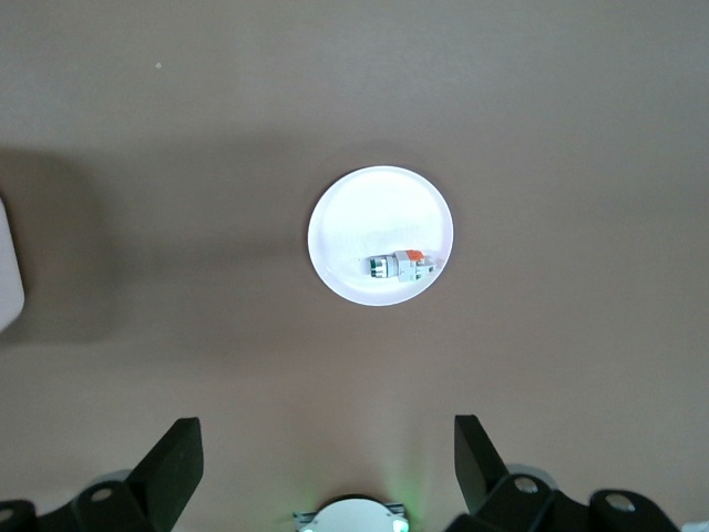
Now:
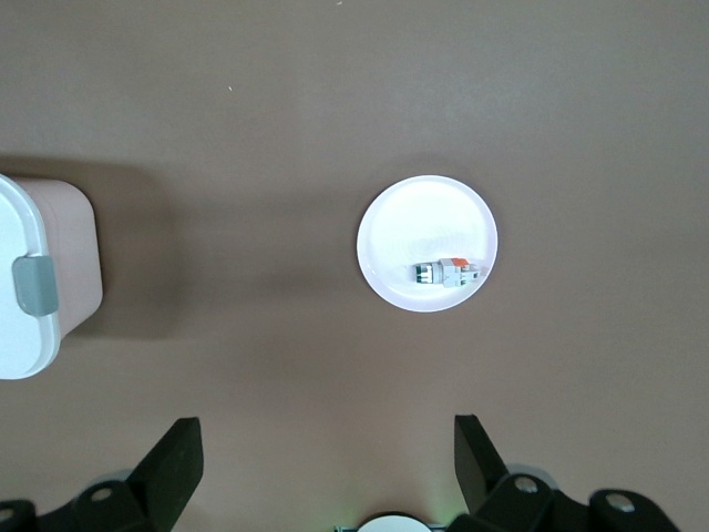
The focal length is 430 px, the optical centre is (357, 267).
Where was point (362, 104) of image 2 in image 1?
[309, 87]
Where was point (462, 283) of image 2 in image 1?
[417, 277]
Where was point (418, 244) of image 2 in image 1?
[372, 237]
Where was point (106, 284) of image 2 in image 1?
[29, 285]
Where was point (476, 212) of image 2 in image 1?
[432, 202]
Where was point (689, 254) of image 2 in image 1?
[636, 242]
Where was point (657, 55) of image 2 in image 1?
[616, 41]
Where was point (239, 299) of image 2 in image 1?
[183, 297]
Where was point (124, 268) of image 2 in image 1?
[48, 268]
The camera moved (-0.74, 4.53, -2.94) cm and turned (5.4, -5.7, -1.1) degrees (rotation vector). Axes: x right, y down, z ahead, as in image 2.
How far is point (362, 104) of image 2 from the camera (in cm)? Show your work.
Same point in image 1: (309, 87)
Lens distortion: small
Corrected for the turn = (309, 87) rotated by (-5.4, 5.7, 1.1) degrees = (356, 133)
Shift in y = 133 - 104 = 29 px
Pixels from centre = 133 - 267 = -134 px
Depth = (focal length * move down - pixels from centre * move ahead) / shift = (430 * 4.53 - (-134) * (-2.94)) / 29 = (1947.9 - 393.96) / 29 = 1553.94 / 29 = 53.6 cm
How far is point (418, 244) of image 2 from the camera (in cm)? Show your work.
Same point in image 1: (372, 237)
Lens distortion: small
Corrected for the turn = (372, 237) rotated by (-5.4, 5.7, 1.1) degrees = (415, 278)
Shift in y = 278 - 244 = 34 px
Pixels from centre = 278 - 267 = 11 px
Depth = (focal length * move down - pixels from centre * move ahead) / shift = (430 * 4.53 - 11 * (-2.94)) / 34 = (1947.9 - (-32.34)) / 34 = 1980.24 / 34 = 58.2 cm
